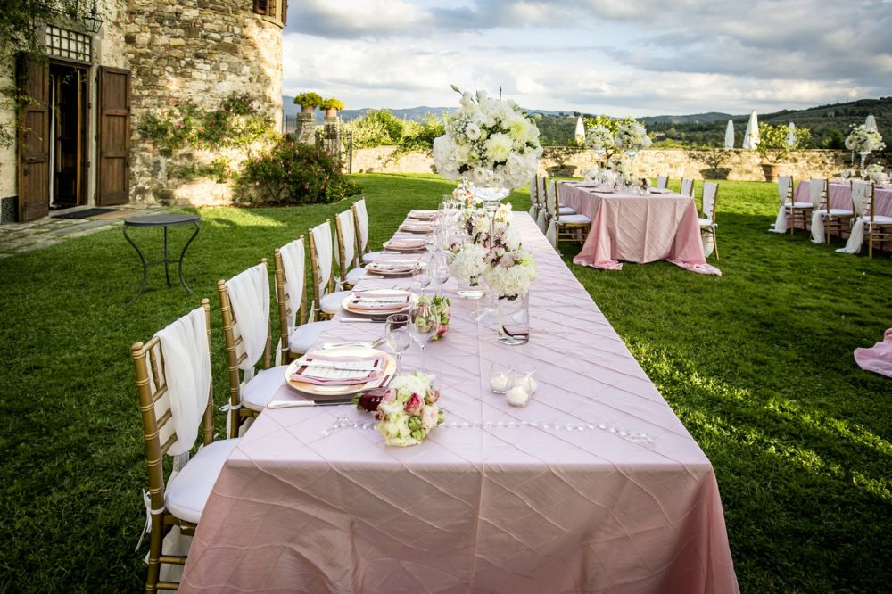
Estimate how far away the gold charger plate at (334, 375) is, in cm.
173.1
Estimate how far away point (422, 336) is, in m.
1.980
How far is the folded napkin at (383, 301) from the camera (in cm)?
267.0
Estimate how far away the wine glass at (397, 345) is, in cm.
183.8
